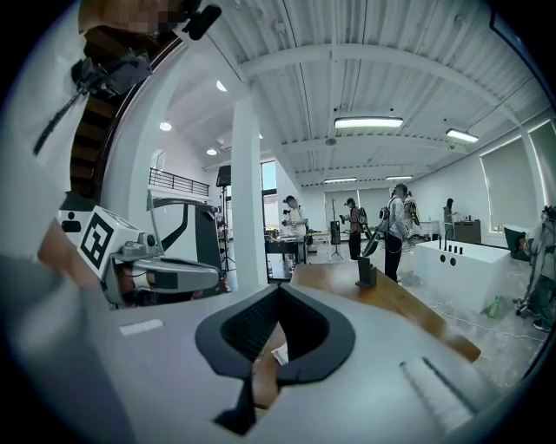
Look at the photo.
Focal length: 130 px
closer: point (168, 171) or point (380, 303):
Point (380, 303).
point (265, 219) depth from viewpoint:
23.3 ft.
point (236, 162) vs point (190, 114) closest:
Point (236, 162).
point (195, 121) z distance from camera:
12.1 ft.
